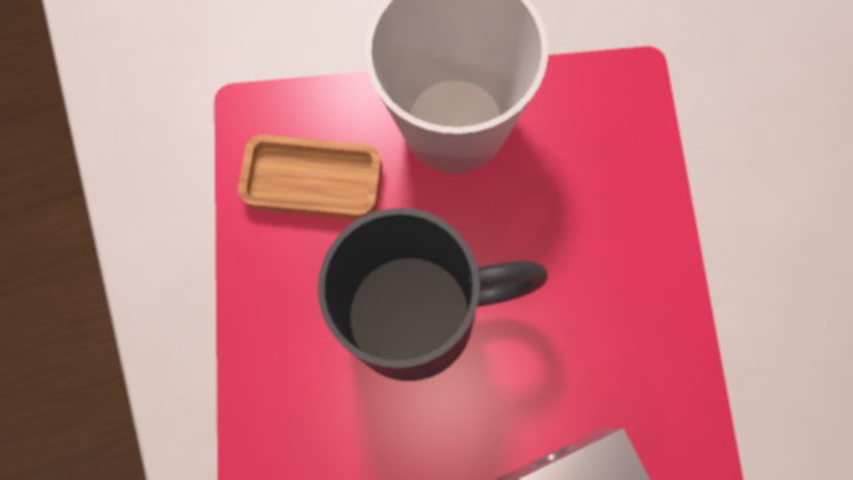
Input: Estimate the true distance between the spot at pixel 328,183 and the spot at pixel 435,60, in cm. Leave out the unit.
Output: 9
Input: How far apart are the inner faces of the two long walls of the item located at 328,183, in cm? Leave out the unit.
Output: 3
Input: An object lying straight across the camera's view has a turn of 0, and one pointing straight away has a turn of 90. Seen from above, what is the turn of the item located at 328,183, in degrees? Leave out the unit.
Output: 6
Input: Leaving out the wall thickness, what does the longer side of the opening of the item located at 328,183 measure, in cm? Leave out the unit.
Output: 7
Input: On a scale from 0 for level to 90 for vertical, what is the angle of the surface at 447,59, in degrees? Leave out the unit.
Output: 81
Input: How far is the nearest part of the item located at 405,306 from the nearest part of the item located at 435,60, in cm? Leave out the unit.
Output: 4
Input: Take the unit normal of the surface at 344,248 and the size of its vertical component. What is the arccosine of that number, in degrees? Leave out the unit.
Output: 89
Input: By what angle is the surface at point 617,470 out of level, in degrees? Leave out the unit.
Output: 0
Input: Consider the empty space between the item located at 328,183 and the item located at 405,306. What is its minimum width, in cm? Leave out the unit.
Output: 3
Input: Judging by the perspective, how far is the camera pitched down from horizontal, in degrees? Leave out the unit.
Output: 75
